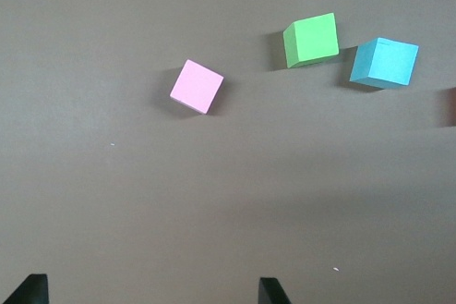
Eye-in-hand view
<question>If every pixel's y is replaced by the image height minus y, which side of the green block at pixel column 312, row 36 does the pink block at pixel column 197, row 86 land on, left or right?</question>
<answer>left</answer>
<question>Which way does the green block at pixel column 312, row 36 slide in the picture if it's pulled away from the light blue block at pixel column 383, row 63, right or left?</question>
<answer>left</answer>
<question>Packing a shelf left to right in the order shown in the photo, does the pink block at pixel column 197, row 86 go in before or after the light blue block at pixel column 383, row 63?</question>
<answer>before</answer>
